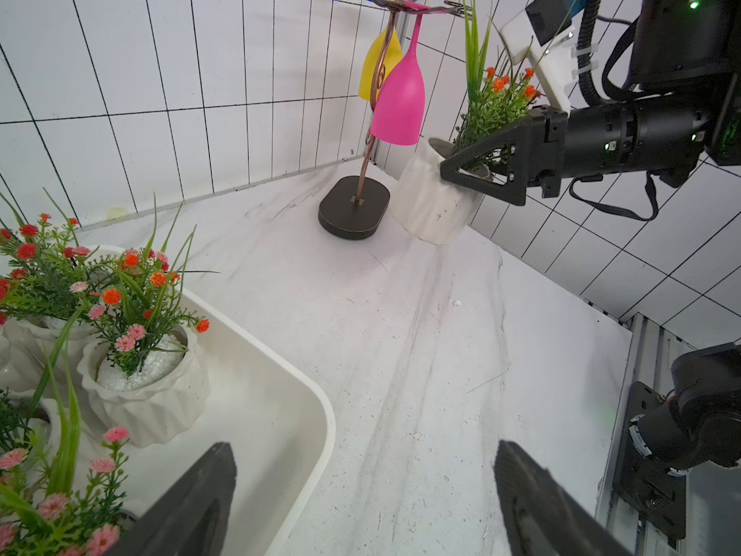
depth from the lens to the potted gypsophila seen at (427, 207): 32.5 cm
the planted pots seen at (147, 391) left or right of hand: Left
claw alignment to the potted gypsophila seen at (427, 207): Right by 7.2 cm, up by 0.4 cm
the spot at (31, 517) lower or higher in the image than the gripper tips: Lower
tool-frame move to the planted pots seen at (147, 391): Left by 16.6 cm, down by 9.7 cm, forward by 11.9 cm
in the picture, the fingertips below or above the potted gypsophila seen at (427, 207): Below
